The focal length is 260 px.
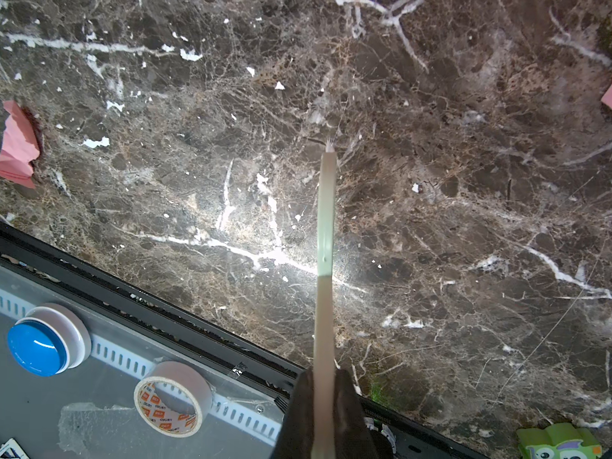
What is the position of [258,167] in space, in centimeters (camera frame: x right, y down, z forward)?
(-4.5, -5.6, 25.7)

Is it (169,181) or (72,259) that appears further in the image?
(72,259)

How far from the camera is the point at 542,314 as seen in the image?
0.775 ft

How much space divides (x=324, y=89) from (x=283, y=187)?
9.0 centimetres

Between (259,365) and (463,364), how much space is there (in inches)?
9.20

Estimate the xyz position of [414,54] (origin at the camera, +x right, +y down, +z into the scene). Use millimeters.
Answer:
(89, -133, 209)

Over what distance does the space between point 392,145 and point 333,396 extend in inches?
8.00

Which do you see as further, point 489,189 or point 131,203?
point 131,203

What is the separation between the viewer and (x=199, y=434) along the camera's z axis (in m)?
0.361

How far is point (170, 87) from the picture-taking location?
0.837 feet

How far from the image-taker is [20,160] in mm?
302

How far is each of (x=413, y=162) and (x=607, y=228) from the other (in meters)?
0.175

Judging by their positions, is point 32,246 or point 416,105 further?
point 32,246

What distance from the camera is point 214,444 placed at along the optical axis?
0.361 meters

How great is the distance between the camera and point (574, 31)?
7.29 inches

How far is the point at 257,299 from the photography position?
0.964 feet

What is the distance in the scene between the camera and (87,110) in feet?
0.911
